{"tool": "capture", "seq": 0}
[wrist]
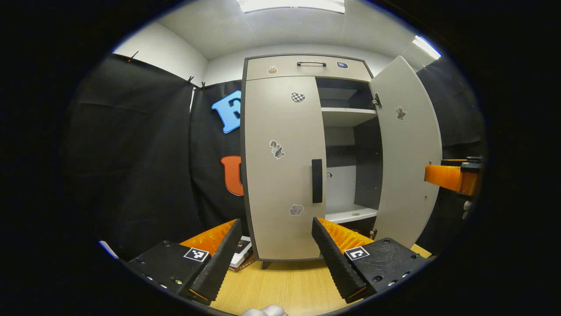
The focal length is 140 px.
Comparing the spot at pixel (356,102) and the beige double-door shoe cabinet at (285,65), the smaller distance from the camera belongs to the beige double-door shoe cabinet at (285,65).
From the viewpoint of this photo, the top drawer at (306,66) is 409 mm away.
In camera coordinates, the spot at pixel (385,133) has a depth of 367 mm.
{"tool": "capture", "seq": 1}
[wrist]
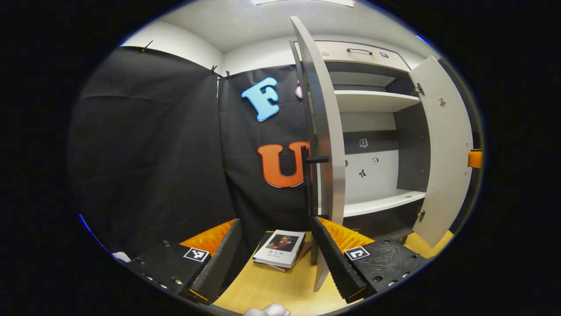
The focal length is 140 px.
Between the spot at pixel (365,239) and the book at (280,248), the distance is 575 mm.
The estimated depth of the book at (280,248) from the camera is 512 mm.
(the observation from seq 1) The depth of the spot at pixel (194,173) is 619 mm.
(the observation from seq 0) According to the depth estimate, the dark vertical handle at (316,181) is 378 mm from the camera.
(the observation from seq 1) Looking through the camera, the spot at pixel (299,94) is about 839 mm away.
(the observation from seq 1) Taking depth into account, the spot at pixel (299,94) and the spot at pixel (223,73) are 695 mm apart.
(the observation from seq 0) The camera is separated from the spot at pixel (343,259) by 61 mm.
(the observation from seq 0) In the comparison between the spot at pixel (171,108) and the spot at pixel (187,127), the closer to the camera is the spot at pixel (171,108).
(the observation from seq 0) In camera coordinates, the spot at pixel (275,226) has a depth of 431 mm.
